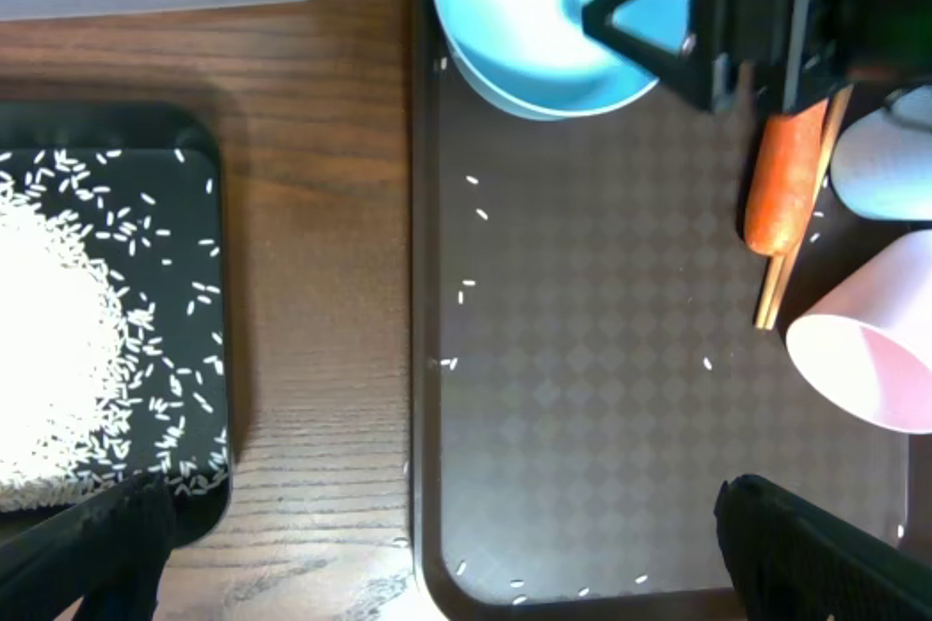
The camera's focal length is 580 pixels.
**If someone wants the gripper to touch the carrot, which way, right or left, should they move it in the camera's view?**
right

**Sharing only one half of the picture, right or left, which half would mostly show the cup?**
right

**If the carrot were pushed sideways toward the image's middle, would it go left or right?**
left

**A scanner reads this picture one horizontal line at a time, beginning with the top line. Which of the carrot or the cup does it reach first?**
the carrot

